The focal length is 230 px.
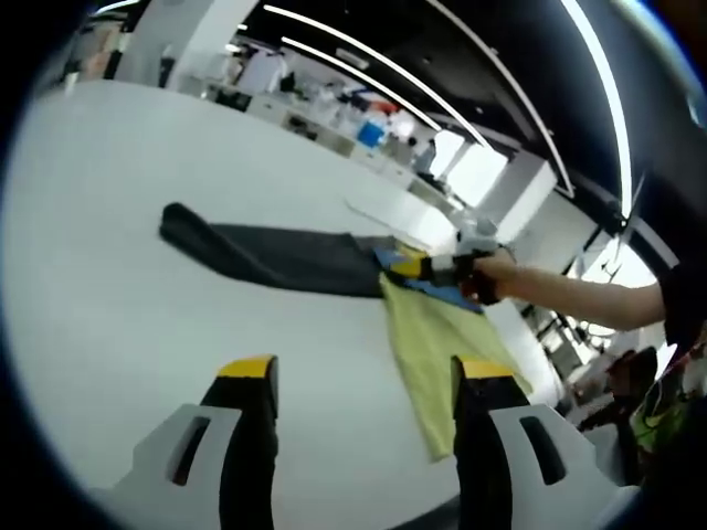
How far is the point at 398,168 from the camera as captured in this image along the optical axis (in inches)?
96.03

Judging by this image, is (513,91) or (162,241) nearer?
(162,241)

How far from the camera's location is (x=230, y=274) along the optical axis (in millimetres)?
212

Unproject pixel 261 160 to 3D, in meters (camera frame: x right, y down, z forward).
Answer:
(-0.239, -0.233, 0.481)

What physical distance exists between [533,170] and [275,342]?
4907mm

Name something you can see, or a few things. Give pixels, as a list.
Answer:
- white table (133, 309)

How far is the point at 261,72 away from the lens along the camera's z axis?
146.9 centimetres

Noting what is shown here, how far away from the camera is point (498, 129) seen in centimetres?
379.1

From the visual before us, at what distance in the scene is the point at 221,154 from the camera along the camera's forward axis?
0.40 m

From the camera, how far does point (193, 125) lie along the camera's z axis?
43.8 centimetres

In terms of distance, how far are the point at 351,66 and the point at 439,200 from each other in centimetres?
471.1

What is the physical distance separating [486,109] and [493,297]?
4.72 metres

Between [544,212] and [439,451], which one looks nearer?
[439,451]

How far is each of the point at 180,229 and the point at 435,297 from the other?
42.2cm

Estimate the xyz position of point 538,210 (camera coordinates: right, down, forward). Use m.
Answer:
(3.735, -1.057, 3.911)

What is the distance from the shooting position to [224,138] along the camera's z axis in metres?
0.47

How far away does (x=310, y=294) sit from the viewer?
263 millimetres

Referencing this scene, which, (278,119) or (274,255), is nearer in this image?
(274,255)
